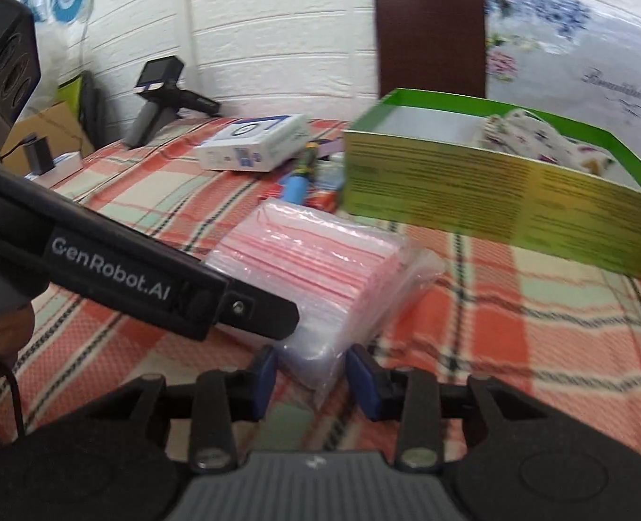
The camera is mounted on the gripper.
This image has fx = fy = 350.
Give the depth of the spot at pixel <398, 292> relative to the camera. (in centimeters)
I'd estimate 15.2 cm.
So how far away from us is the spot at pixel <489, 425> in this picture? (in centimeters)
Around 6.4 cm.
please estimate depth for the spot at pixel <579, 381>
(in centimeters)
Close to 13.4 cm.
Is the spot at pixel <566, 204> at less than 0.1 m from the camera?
Nope.
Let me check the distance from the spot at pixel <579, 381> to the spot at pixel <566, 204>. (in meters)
Around 0.122 m.
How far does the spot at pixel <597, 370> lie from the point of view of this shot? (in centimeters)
13.6 cm from the camera.
